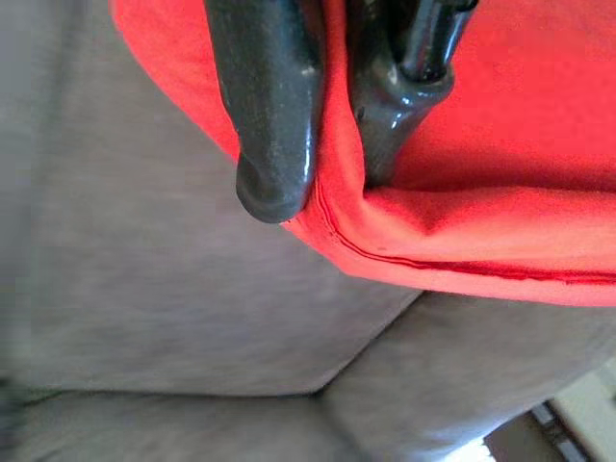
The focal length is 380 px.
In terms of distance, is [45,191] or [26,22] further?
[45,191]

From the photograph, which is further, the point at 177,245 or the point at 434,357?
the point at 434,357

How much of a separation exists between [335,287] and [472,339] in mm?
210

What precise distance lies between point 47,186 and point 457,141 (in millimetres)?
334

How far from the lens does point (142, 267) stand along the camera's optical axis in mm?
365

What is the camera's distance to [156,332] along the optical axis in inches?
16.81

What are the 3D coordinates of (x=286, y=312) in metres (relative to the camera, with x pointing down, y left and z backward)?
(0.098, 0.030, -0.461)

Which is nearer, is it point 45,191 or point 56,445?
point 45,191

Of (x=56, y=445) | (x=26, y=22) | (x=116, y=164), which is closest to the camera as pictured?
(x=26, y=22)

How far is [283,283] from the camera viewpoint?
0.428 m

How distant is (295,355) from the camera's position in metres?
0.533

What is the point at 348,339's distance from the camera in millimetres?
548

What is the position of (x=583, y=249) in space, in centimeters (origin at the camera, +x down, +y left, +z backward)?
(0.4, -5.7, -8.0)

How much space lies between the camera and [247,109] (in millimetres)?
58

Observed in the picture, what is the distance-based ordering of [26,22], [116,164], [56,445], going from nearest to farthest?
1. [26,22]
2. [116,164]
3. [56,445]

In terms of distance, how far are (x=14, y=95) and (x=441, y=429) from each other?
2.166 ft

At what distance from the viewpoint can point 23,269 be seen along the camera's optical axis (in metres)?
0.346

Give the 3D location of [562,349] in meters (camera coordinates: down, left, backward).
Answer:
(0.154, -0.325, -0.489)

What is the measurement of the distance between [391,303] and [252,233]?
245mm

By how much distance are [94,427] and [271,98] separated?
1.903ft

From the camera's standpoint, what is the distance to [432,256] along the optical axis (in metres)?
0.078

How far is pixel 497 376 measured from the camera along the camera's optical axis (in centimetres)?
51.9
